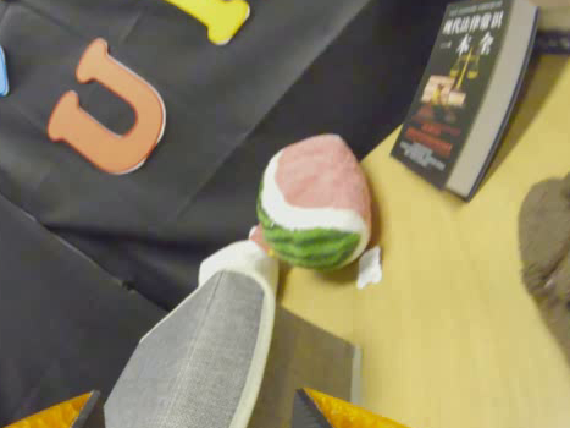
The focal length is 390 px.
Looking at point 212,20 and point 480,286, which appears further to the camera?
point 212,20

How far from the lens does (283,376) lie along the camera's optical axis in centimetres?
25.9

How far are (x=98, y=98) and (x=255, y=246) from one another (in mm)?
609

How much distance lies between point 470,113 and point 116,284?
999mm

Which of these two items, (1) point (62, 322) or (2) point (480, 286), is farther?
(1) point (62, 322)

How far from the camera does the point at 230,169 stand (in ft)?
2.960

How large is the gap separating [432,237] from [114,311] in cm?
88.7

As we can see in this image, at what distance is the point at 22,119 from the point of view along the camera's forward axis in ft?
2.939

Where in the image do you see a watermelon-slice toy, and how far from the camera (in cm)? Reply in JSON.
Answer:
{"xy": [314, 201], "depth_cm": 47.5}

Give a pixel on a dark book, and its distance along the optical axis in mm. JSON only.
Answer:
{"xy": [465, 95], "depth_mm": 396}

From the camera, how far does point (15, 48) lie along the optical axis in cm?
78.0

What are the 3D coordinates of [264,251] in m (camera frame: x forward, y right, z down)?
(0.611, -0.031, 0.066)

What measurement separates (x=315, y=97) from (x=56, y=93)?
0.657 metres

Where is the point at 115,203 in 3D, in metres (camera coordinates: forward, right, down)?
(0.981, -0.449, -0.033)

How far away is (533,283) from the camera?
255 mm

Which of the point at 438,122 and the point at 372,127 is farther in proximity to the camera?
the point at 372,127

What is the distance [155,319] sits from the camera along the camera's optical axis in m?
1.028

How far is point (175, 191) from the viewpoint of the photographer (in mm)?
950

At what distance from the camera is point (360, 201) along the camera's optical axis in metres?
0.471
